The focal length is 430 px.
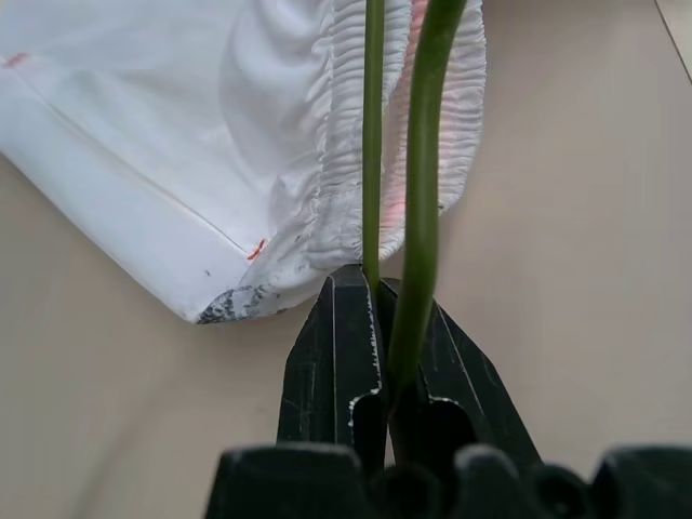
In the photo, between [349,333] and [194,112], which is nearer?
[349,333]

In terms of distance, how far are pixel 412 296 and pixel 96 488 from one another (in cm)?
14.6

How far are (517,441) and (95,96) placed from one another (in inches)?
8.08

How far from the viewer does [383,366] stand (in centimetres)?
6.4

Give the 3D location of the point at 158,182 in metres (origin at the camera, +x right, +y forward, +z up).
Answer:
(-0.075, 0.174, 0.031)

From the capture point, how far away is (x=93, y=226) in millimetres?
164

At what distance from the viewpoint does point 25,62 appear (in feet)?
0.595

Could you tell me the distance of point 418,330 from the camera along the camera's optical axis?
0.204 feet

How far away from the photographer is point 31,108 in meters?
0.175

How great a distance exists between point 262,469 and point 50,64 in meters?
0.208

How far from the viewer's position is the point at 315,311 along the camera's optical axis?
75 mm

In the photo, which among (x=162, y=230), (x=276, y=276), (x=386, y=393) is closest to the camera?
(x=386, y=393)

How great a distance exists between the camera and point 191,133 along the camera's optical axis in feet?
0.596

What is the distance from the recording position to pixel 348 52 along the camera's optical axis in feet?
0.336

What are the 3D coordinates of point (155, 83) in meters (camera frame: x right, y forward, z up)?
(-0.082, 0.187, 0.077)

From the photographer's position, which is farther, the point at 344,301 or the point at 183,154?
the point at 183,154

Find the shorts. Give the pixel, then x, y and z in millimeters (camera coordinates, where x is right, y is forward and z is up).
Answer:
[217, 142], at (-52, 179, 49)
